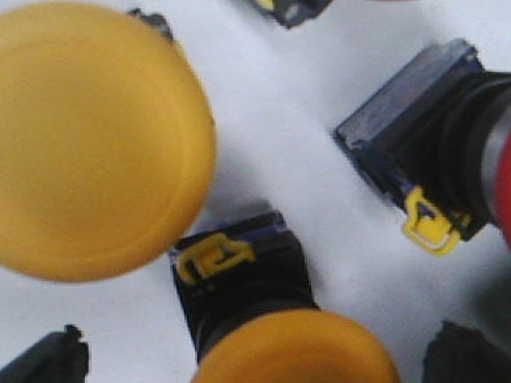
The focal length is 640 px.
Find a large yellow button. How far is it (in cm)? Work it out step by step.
Location: (68, 136)
Edges: (69, 3), (69, 280)
Apparent size = 280 - 3 = 277 px
Actual size ≈ 3.7 cm
Depth = focal length · actual size / apparent size = 640 · 3.7 / 277 = 8.5 cm
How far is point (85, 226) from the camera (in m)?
0.09
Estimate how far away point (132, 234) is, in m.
0.09
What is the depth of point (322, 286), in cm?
18.1
